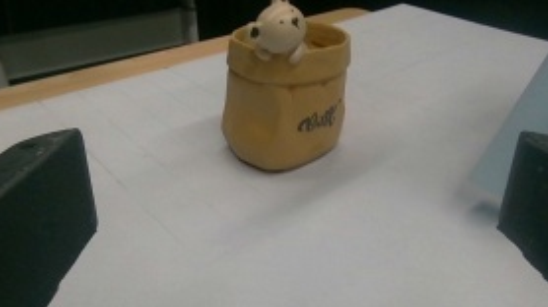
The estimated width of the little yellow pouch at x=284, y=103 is 7.4 cm.
